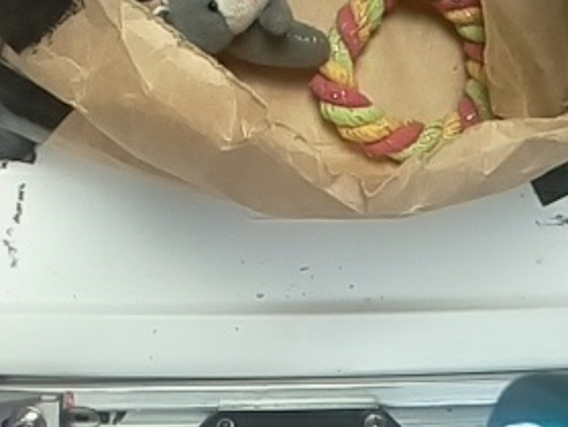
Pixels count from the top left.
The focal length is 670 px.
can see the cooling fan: No.
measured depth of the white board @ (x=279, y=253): 28.8 cm.
